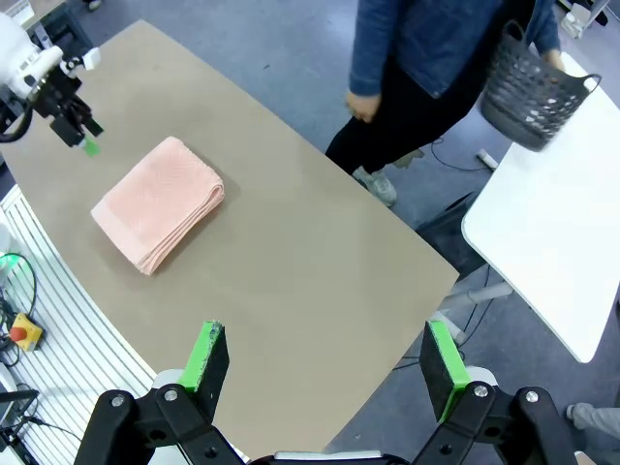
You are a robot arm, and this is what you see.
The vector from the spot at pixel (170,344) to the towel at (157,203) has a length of 284 millimeters.
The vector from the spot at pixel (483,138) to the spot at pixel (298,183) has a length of 1786 millimeters.
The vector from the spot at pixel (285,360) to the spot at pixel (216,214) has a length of 336 millimeters.
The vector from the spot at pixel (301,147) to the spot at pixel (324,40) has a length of 1646 millimeters.
